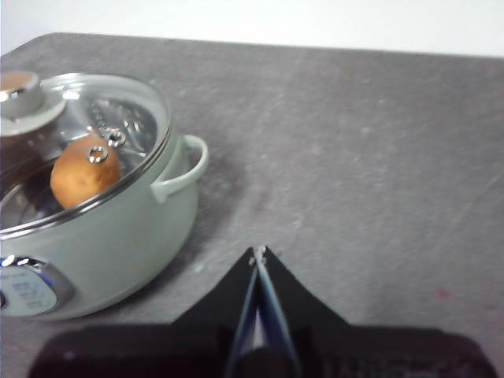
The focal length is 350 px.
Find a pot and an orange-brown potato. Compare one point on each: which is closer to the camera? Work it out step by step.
Pot: pixel (75, 259), depth ~ 27.4 cm
Orange-brown potato: pixel (77, 179), depth ~ 34.2 cm
Comparison: 27.4 < 34.2
Closer: pot
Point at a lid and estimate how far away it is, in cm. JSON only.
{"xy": [50, 114], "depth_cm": 29.8}
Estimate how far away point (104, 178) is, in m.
0.354
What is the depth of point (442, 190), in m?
0.425
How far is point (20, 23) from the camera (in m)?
0.931
